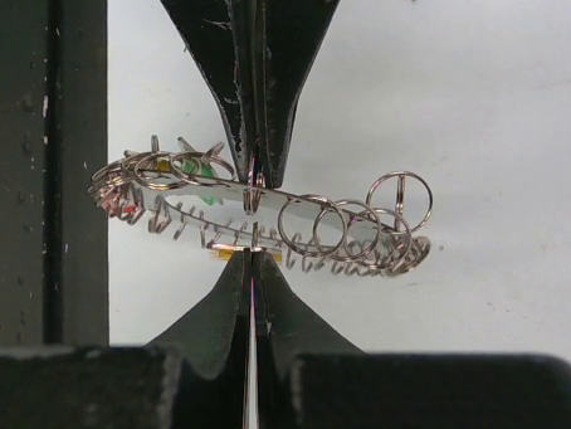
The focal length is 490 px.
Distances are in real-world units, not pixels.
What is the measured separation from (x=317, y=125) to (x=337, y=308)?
0.454 feet

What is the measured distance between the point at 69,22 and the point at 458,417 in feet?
1.317

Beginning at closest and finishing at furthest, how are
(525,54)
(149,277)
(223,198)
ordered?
(223,198), (149,277), (525,54)

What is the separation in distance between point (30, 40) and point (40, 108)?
5.1cm

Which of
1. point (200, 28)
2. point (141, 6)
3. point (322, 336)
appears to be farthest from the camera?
point (141, 6)

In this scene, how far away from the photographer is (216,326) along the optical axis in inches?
3.47

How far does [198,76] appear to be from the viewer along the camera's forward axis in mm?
369

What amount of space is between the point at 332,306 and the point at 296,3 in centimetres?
28.4

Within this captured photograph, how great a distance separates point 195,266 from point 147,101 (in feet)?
0.418

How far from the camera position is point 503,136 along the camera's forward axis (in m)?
0.404

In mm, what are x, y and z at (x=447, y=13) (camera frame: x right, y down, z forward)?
(133, -166, 408)

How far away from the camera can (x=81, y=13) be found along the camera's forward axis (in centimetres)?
36.0

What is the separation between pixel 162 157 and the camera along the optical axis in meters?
0.191

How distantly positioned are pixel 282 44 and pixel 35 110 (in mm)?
291

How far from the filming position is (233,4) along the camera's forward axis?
0.338ft

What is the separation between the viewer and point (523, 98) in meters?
0.412

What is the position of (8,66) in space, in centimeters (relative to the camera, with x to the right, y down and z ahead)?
(-19.9, -10.6, 33.7)

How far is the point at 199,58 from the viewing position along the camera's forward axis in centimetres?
11.5

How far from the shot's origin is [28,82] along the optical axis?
33.9 centimetres

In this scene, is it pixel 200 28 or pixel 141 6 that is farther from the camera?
pixel 141 6

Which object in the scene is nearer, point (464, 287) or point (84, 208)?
point (84, 208)

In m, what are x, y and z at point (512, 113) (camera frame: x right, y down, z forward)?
(0.185, -0.082, 0.408)

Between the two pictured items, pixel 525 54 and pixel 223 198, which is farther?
pixel 525 54
